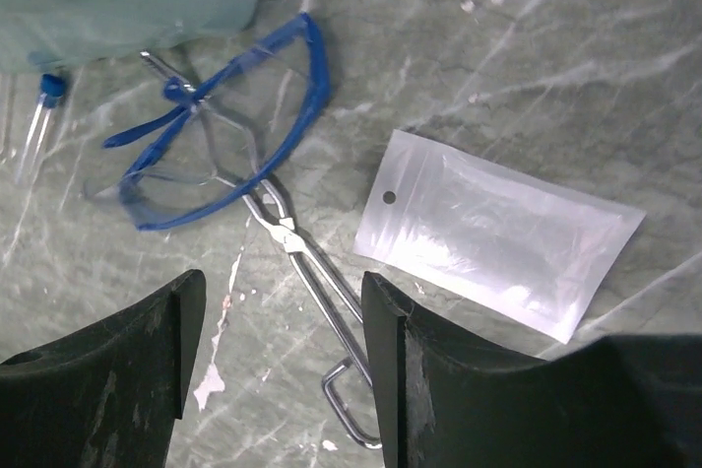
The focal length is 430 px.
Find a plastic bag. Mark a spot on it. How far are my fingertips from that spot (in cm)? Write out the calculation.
Where the fingertips would meet: pixel (282, 283), depth ≈ 14.9 cm
Plastic bag: pixel (504, 236), depth ≈ 17.7 cm
Forward = object depth - fingertip depth = 17.7 - 14.9 = 2.8 cm
Right of the fingertips ≈ 9.1 cm
Down from the fingertips ≈ -1.6 cm
Straight-line distance = √(forward² + right² + down²) = √(2.8² + 9.1² + (-1.6)²) = 9.7 cm
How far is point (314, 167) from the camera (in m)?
0.207
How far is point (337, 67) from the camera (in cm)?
19.3
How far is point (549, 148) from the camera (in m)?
0.165
